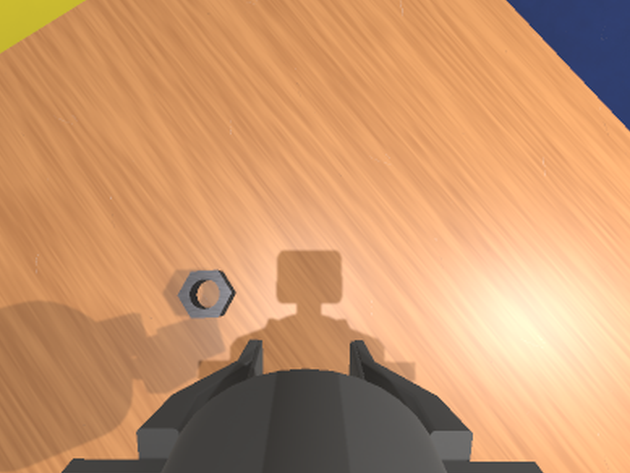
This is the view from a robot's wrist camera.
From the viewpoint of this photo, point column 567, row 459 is 25cm away.
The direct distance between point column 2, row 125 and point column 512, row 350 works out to 42cm.
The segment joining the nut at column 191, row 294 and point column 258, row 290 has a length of 5cm.
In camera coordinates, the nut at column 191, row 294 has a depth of 25cm.
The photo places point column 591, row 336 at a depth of 26cm.
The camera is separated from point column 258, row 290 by 26cm.
